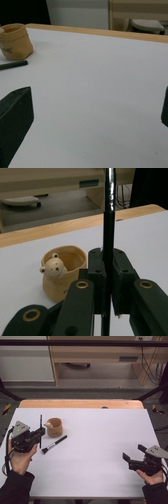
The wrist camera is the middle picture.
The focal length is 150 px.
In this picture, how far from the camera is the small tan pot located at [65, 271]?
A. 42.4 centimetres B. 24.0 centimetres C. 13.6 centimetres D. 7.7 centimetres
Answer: B
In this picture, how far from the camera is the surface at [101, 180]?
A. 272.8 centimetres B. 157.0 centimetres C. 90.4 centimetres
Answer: B
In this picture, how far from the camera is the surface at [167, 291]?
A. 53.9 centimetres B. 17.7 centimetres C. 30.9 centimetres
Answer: C
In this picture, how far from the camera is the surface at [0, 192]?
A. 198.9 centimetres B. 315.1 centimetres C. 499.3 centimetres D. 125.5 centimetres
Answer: D
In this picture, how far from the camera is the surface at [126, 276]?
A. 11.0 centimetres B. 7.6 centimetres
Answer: B
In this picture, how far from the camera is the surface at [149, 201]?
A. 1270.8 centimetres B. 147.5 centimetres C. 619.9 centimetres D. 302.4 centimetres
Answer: B
